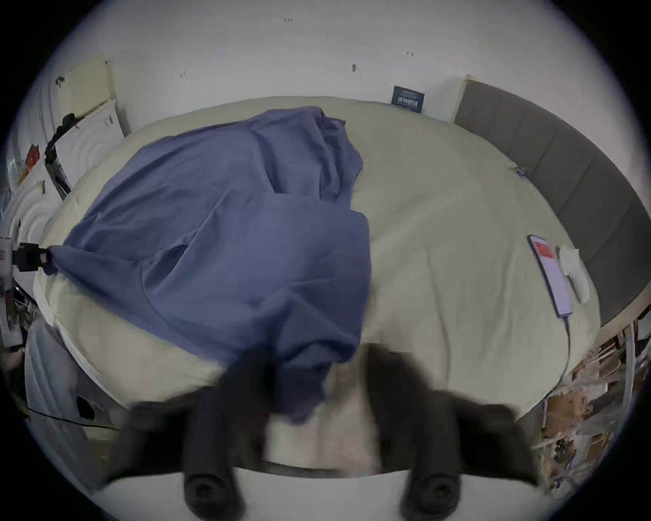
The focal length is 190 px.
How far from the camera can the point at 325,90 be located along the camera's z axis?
0.719m

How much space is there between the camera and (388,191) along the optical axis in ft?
0.703

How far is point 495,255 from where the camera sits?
0.175 meters

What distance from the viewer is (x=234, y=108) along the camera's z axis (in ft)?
1.702

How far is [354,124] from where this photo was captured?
1.115ft

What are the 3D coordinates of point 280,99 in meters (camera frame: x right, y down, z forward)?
(-0.171, -0.609, 0.548)

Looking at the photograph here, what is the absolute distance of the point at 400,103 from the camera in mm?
594

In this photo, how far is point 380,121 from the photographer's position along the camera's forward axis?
368 millimetres

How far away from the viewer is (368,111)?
42.0 centimetres

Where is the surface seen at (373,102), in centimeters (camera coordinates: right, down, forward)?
(16.7, -55.6, 51.5)

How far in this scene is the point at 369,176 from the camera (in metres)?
0.230
